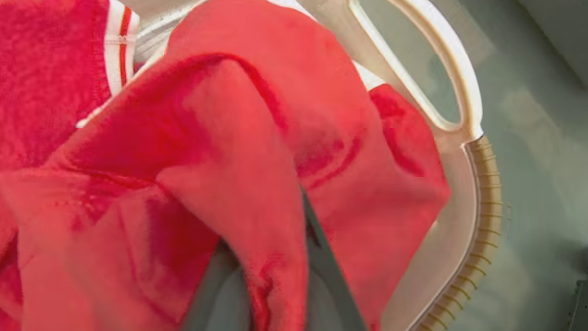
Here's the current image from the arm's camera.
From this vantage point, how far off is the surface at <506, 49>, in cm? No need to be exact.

43 cm

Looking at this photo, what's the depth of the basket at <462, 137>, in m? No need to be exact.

0.22 m

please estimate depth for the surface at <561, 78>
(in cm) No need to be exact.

45 cm

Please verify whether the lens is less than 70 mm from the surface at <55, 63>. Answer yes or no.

no

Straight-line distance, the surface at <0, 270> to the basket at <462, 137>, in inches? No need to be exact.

9 in

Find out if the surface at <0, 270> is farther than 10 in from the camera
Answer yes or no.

no

